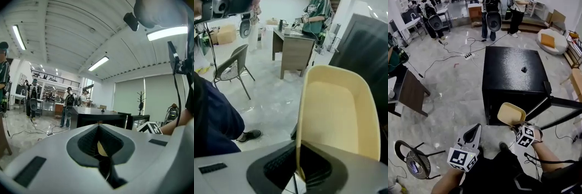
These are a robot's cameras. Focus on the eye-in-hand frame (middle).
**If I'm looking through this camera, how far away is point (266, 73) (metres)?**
1.551 metres

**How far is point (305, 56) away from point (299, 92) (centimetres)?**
59.7 centimetres

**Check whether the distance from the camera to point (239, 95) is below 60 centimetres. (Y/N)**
N

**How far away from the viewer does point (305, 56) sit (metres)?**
1.275 metres

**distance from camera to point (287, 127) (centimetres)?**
96.1 centimetres

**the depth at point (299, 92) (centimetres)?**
133.7 centimetres

